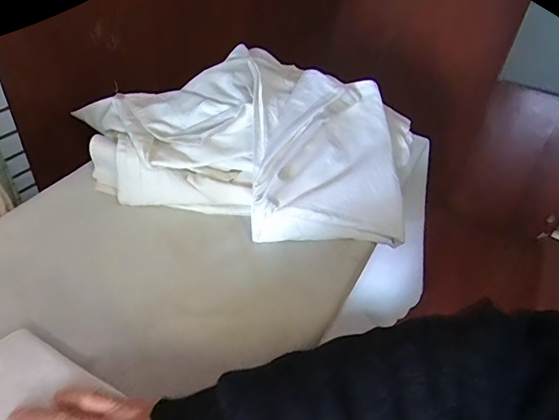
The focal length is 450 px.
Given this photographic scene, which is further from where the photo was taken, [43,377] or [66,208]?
[66,208]

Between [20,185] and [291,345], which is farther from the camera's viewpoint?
[20,185]

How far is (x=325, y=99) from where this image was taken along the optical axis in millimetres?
601

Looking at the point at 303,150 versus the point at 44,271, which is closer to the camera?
the point at 44,271

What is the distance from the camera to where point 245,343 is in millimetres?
423

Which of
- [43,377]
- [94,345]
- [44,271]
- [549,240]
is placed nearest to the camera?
[43,377]

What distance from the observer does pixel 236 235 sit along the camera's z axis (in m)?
0.529

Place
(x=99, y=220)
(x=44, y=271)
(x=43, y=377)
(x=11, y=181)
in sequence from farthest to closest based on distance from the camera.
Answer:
(x=11, y=181) > (x=99, y=220) > (x=44, y=271) > (x=43, y=377)

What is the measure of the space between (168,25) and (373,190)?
0.711 meters

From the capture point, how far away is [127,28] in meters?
0.982

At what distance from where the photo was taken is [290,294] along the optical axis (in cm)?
47.0

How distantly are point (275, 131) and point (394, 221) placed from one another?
0.184m

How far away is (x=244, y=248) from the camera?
0.512 m

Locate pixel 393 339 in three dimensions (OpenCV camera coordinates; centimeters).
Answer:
(8.2, 9.3, 32.5)

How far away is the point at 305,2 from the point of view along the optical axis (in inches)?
64.72

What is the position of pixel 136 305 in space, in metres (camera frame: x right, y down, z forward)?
(-0.141, 0.095, 0.446)

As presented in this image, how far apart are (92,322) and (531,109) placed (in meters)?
1.218

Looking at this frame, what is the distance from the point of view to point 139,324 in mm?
432

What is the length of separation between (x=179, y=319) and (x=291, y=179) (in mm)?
199

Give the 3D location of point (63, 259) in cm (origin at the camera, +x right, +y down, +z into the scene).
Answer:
(-23.0, 5.3, 48.0)

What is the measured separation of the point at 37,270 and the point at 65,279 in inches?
1.32

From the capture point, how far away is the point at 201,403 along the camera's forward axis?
11.47 inches

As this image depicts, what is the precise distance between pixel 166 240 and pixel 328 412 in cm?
29.3
